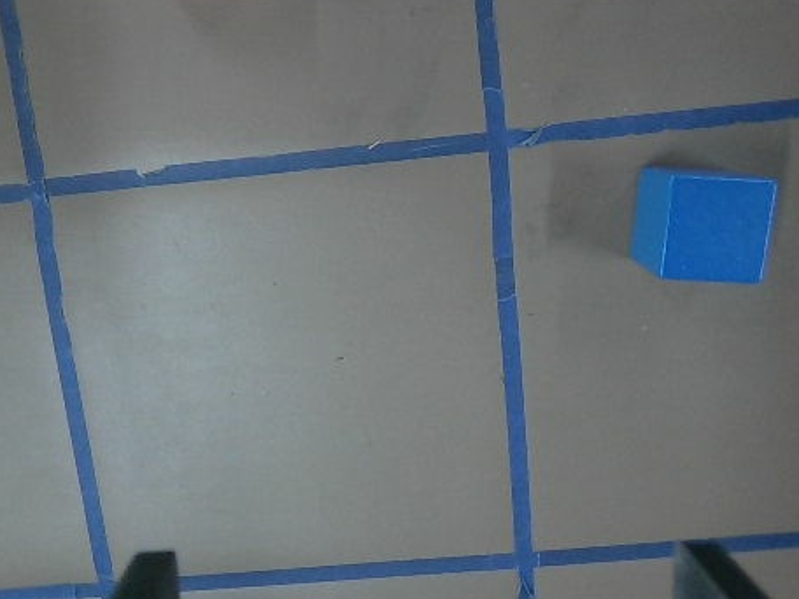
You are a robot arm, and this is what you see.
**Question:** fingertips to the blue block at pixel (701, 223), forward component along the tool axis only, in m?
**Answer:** About 0.222 m, forward only.

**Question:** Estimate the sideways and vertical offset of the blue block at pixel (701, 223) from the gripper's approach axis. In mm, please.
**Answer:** Shift 144 mm right and 56 mm up.

